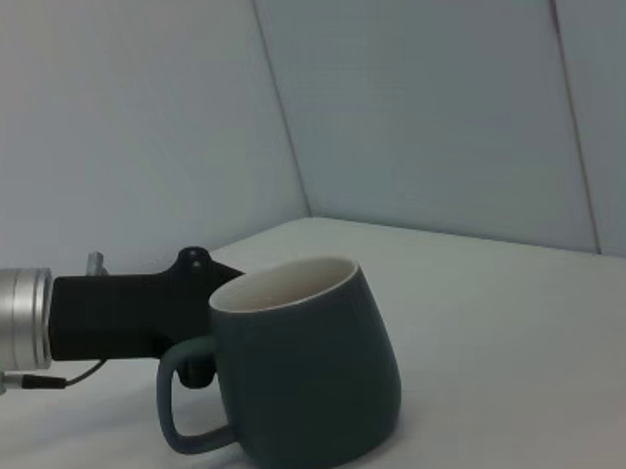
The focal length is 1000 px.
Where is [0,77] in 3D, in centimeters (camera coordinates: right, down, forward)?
(-27.6, -13.9, 88.8)

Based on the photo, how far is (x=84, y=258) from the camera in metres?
0.942

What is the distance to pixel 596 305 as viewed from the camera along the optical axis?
0.628m

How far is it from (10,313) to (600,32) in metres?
0.397

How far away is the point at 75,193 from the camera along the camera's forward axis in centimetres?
93.3

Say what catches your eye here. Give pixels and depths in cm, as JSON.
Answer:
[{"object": "cup", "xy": [302, 368], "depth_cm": 49.7}]

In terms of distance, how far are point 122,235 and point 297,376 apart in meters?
0.497

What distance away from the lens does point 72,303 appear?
1.828 feet

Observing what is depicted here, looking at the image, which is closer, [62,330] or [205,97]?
[62,330]

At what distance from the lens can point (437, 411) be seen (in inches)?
21.27

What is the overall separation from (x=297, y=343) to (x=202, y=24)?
0.559 meters

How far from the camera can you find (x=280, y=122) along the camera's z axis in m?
1.032

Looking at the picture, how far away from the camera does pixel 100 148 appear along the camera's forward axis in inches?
37.03

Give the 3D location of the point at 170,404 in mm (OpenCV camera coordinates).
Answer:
(-76, 91, 544)

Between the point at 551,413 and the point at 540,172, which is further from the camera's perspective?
the point at 540,172

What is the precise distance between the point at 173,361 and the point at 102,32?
0.486 meters

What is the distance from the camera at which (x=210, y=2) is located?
981 millimetres

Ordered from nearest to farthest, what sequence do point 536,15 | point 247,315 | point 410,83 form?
point 247,315 → point 536,15 → point 410,83
